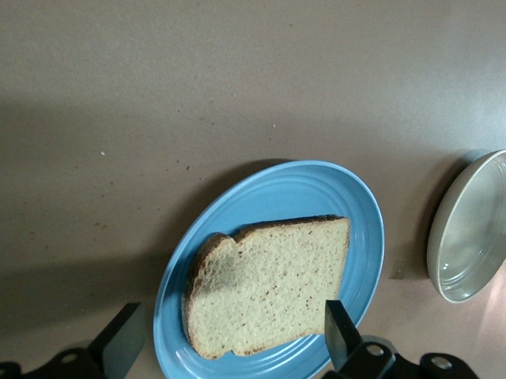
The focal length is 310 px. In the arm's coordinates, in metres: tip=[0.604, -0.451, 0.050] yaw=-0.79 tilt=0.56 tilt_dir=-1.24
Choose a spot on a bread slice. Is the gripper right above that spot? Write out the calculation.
Bread slice: pixel (261, 284)
Going straight down, the gripper lands at: (206, 270)
Gap right in the image ≈ 0.043 m
Gap up in the image ≈ -0.027 m
Image right, in the arm's axes = (cos(yaw), sin(yaw)) = (cos(-0.79), sin(-0.79)) = (0.704, -0.710)
Image up, in the arm's axes = (-sin(yaw), cos(yaw)) = (0.710, 0.704)
Move = gap right · image right + gap up · image up = 0.043 · (0.704, -0.710) + (-0.027) · (0.710, 0.704) = (0.011, -0.050) m
Target = tip + move = (0.604, -0.451) + (0.011, -0.050) = (0.615, -0.501) m
Distance to move = √(0.011² + (-0.050)²) = 0.051 m
Lined up (within 0.02 m)? 0.051 ≥ 0.02, so no
